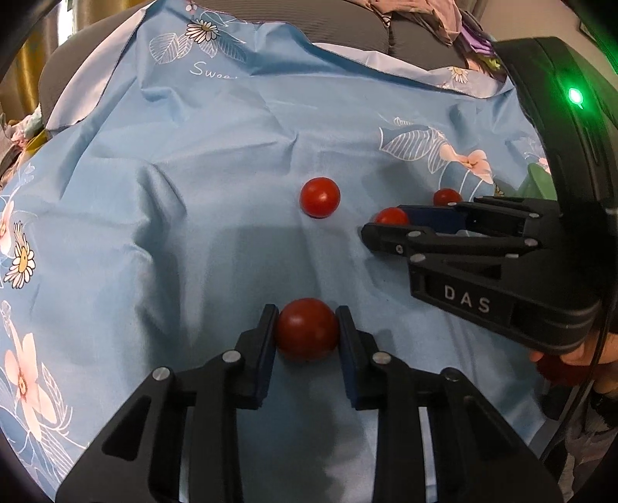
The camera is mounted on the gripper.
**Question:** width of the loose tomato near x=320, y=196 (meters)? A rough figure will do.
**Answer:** 0.03 m

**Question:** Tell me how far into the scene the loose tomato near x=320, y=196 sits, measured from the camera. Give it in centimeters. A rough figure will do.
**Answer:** 15 cm

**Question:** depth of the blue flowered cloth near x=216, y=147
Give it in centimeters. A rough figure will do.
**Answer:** 15 cm

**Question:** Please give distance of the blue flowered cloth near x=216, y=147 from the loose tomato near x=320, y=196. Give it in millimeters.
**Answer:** 82 mm

